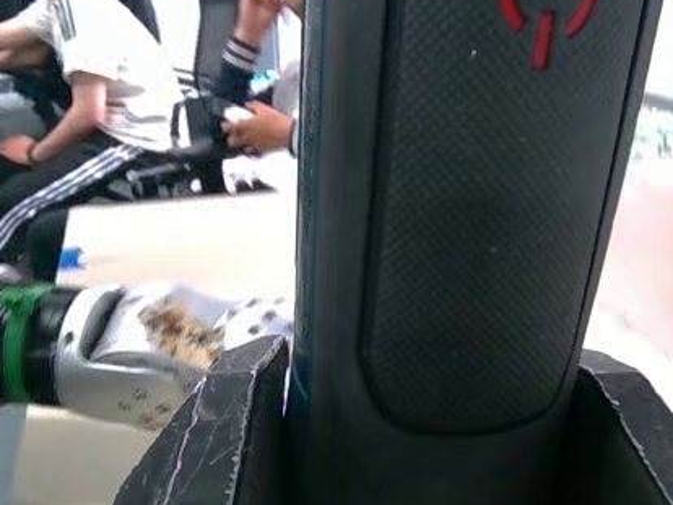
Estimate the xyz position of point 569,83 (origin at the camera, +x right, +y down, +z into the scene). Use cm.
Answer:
(2.1, -1.5, 5.7)

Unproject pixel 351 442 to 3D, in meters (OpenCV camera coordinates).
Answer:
(0.002, 0.021, 0.069)

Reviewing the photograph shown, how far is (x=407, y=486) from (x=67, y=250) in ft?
1.766

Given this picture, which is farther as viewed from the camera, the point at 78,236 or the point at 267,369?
the point at 78,236

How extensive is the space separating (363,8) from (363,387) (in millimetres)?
36

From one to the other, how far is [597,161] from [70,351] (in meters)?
0.248

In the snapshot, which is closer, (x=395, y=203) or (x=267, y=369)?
(x=395, y=203)

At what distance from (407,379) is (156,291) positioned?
0.782 feet

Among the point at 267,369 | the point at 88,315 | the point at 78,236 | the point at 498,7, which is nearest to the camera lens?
the point at 498,7

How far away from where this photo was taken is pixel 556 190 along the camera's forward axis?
0.060 m

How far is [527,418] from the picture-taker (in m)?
0.069

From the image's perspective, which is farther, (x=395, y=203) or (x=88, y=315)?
(x=88, y=315)

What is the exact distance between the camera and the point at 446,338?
0.063 m

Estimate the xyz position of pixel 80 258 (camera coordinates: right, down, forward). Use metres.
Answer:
(-0.211, 0.005, 0.540)

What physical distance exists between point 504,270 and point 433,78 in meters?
0.019

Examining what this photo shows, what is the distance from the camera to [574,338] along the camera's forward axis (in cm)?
6.7

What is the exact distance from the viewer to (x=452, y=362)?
0.064m

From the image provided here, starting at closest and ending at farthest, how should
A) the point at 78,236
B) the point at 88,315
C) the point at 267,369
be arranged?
the point at 267,369, the point at 88,315, the point at 78,236

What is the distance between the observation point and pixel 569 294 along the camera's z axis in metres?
0.064

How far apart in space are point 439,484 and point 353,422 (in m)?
0.012

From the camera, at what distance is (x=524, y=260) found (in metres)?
0.061

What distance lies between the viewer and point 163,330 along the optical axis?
0.274m

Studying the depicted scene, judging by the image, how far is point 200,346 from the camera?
27.4 cm
